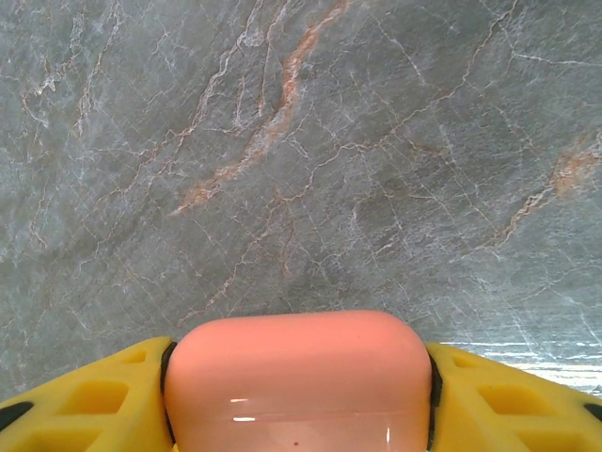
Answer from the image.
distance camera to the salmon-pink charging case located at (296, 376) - 72mm
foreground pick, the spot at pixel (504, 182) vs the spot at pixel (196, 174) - The spot at pixel (504, 182)
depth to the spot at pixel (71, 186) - 237mm
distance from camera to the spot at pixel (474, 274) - 147mm
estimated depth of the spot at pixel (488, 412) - 64mm
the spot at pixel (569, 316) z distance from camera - 136mm
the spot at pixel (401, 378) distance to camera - 72mm
